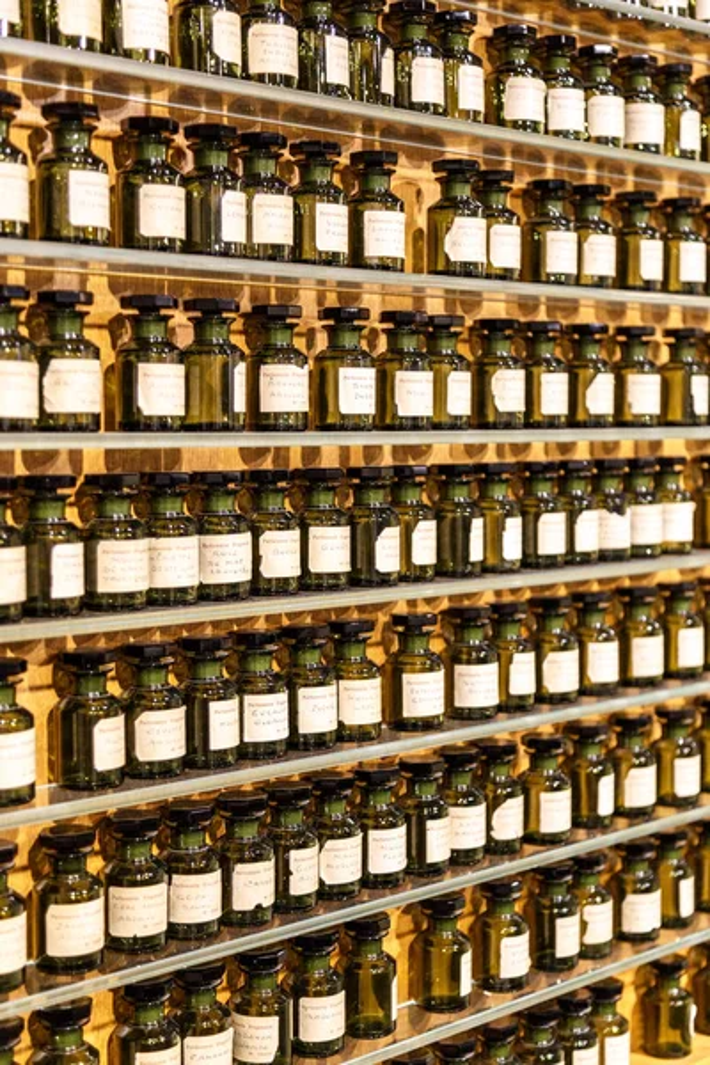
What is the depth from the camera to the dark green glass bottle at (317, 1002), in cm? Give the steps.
Edge pixels: (315, 933), (319, 1059)
True span across the view ~ 18.0 cm
Span in pixels = sqrt((319 - 315)**2 + (1059 - 933)**2) = 126 px
Focal length ~ 1570 px
Distance from the camera = focal length * true span / span in pixels = 1570 * 18.0 / 126 = 224.3 cm
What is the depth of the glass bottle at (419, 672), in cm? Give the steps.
Edge pixels: (415, 613), (415, 731)
True span across the view ~ 17.7 cm
Span in pixels = 731 - 613 = 118 px
Distance from the camera = focal length * true span / span in pixels = 1570 * 17.7 / 118 = 235.5 cm
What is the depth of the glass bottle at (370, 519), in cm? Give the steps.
Edge pixels: (373, 467), (377, 586)
True span across the view ~ 17.2 cm
Span in pixels = sqrt((377 - 373)**2 + (586 - 467)**2) = 119 px
Distance from the camera = focal length * true span / span in pixels = 1570 * 17.2 / 119 = 226.9 cm
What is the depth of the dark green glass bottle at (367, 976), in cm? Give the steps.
Edge pixels: (368, 917), (373, 1039)
True span across the view ~ 18.1 cm
Span in pixels = sqrt((373 - 368)**2 + (1039 - 917)**2) = 122 px
Distance from the camera = focal length * true span / span in pixels = 1570 * 18.1 / 122 = 232.9 cm
